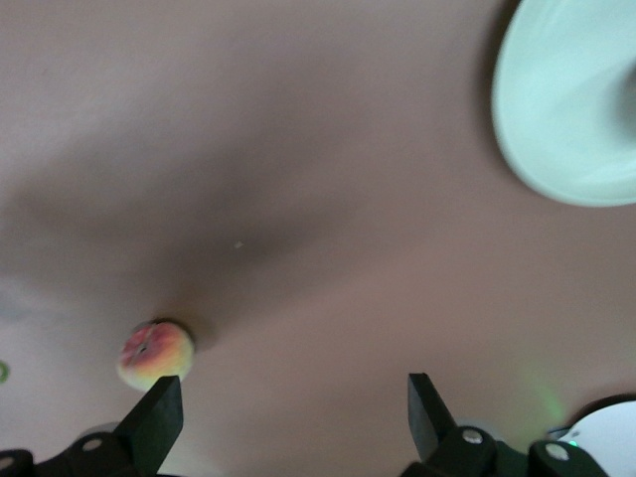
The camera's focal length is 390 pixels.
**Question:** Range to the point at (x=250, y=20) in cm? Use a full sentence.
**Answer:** The point at (x=250, y=20) appears at a camera distance of 27.7 centimetres.

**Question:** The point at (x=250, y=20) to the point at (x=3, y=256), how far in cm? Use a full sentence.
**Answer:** The estimated distance from the point at (x=3, y=256) to the point at (x=250, y=20) is 36.1 centimetres.

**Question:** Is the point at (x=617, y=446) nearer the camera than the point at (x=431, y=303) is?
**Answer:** no

